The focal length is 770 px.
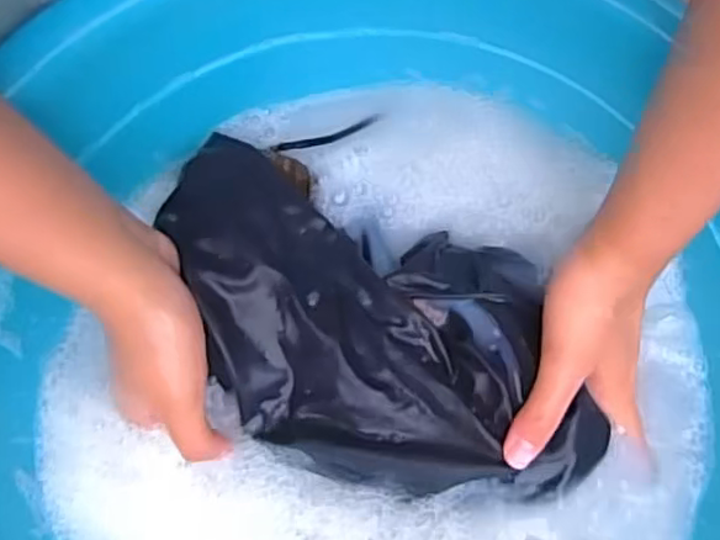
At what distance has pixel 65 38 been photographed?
380 millimetres

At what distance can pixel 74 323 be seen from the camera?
0.453 metres

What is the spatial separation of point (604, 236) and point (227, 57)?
22.6 cm

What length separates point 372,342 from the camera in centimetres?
40.6

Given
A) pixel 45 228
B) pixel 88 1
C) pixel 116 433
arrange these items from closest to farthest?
pixel 45 228 → pixel 88 1 → pixel 116 433

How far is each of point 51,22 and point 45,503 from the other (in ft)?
0.795

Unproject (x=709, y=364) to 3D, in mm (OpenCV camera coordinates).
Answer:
(195, 52, 419)

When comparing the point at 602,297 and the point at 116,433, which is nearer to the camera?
the point at 602,297

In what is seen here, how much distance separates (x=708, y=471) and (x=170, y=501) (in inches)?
11.23

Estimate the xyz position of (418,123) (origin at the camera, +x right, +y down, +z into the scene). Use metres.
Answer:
(0.037, -0.090, 0.468)

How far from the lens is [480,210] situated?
451 millimetres

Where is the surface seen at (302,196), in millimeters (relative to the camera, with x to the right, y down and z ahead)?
(-33, -43, 453)

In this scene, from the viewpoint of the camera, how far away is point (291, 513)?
1.337ft

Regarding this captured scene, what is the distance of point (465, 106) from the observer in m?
0.466

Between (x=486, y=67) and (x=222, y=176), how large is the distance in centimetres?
16.9

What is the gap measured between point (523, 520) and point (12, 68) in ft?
1.078

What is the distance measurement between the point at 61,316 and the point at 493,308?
24.1 centimetres

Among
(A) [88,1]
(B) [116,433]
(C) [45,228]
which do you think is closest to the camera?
(C) [45,228]

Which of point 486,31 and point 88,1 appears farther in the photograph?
point 486,31

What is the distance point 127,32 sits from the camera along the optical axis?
395 millimetres

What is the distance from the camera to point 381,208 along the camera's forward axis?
0.456m

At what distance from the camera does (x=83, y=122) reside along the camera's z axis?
417 mm
